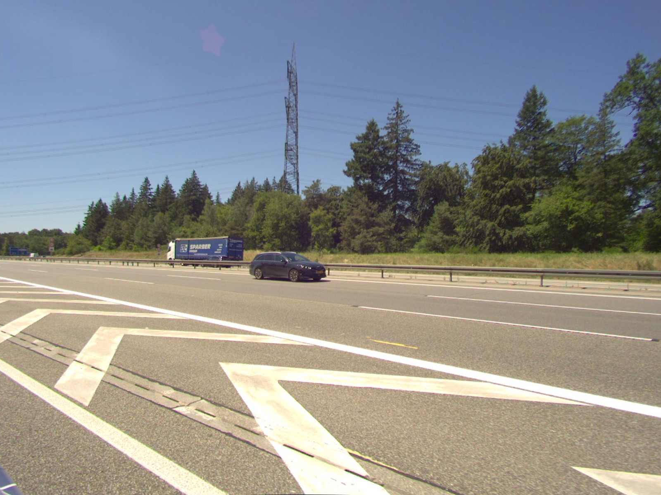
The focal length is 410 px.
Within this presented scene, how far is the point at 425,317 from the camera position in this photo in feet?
31.8

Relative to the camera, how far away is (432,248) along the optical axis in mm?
67039

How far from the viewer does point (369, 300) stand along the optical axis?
44.6 ft

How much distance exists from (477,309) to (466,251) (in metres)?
54.5

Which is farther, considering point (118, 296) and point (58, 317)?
point (118, 296)

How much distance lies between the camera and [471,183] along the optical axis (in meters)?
66.8

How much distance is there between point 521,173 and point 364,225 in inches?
1006

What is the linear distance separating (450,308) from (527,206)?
57341mm

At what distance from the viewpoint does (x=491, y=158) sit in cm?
6431

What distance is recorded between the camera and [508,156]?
6578 centimetres

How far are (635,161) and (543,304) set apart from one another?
184 ft

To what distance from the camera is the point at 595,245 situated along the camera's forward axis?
5413cm

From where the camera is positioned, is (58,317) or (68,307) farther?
(68,307)

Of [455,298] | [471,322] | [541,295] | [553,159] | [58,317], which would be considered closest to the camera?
[471,322]

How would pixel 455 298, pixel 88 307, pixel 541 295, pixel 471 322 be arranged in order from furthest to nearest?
pixel 541 295 > pixel 455 298 > pixel 88 307 > pixel 471 322

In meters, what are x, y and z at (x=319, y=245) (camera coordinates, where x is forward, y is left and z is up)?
(77.98, 2.08, 0.35)

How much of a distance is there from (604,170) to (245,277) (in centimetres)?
5053

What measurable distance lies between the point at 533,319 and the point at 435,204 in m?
74.1

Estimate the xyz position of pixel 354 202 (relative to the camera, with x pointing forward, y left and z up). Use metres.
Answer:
(75.92, -4.33, 7.96)

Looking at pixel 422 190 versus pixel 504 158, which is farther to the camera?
pixel 422 190

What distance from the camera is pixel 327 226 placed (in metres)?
78.0

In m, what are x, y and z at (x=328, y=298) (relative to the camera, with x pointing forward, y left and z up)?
(14.31, 0.08, -1.71)

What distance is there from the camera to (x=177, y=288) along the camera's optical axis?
1975 cm
